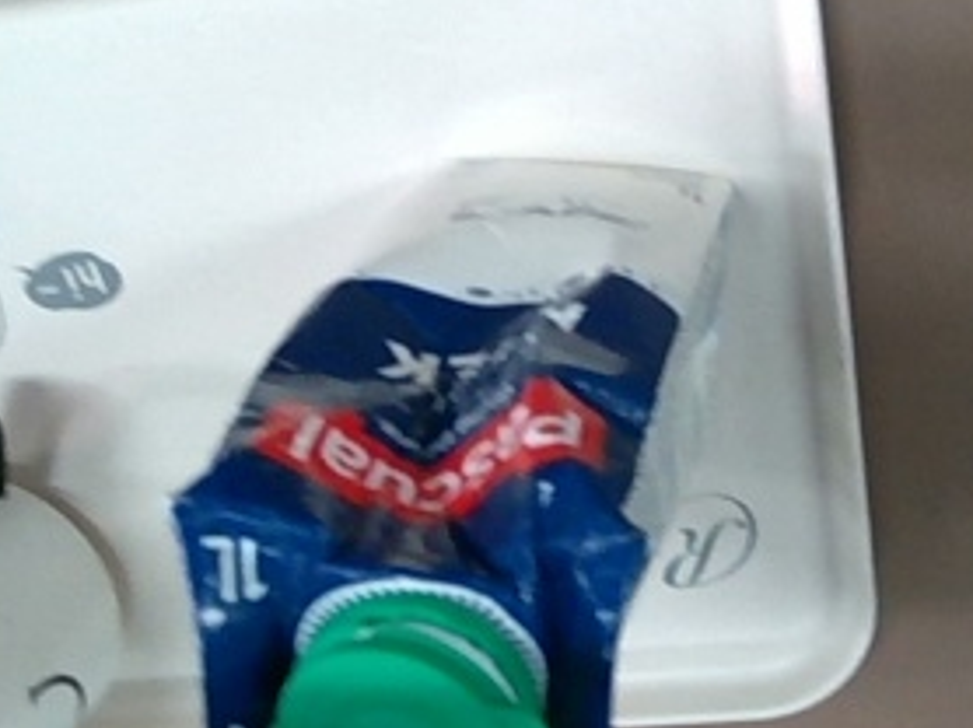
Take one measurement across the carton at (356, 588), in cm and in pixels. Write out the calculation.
True size ≈ 5.3 cm
Edge pixels: (189, 568), (620, 621)
Size in pixels = √((620 − 189)² + (621 − 568)²) = 434 px
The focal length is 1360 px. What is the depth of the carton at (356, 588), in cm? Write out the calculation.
Distance from the camera = focal length × true size / size in pixels = 1360 × 5.3 / 434 = 16.6 cm
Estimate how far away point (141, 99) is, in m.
0.34
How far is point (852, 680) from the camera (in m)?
0.37
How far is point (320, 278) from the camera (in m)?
0.35
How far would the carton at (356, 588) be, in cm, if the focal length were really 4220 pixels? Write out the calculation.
Distance from the camera = focal length × true size / size in pixels = 4220 × 5.3 / 434 = 51.5 cm
